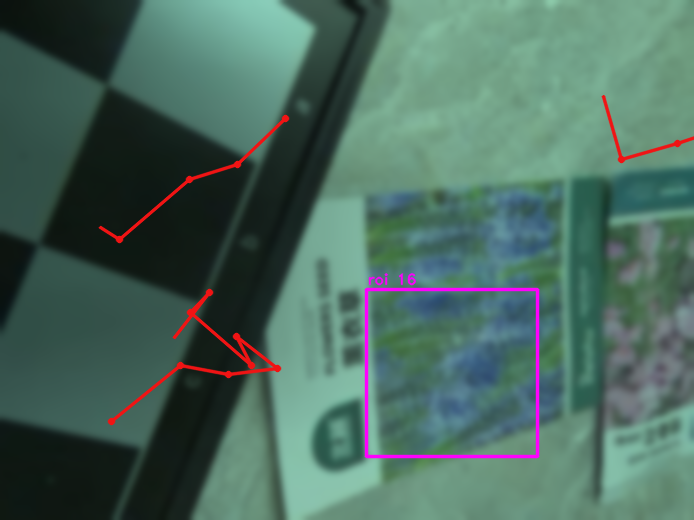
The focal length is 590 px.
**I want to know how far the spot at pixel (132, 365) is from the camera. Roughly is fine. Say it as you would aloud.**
Seventeen centimetres

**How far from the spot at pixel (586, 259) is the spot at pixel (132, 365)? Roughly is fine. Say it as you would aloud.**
Twenty-one centimetres

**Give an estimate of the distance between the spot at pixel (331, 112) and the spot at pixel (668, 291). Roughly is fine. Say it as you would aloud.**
Twenty-three centimetres

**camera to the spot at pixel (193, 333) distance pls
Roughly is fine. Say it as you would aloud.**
Seventeen centimetres

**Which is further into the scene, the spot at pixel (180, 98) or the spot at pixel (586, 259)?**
The spot at pixel (586, 259)

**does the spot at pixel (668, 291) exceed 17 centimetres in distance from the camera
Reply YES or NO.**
YES

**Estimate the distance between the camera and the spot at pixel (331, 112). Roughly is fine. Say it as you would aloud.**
Eighteen centimetres

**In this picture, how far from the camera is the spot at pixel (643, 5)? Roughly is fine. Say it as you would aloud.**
Twenty-seven centimetres

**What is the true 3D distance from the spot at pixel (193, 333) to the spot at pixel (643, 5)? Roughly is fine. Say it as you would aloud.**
Twenty-five centimetres

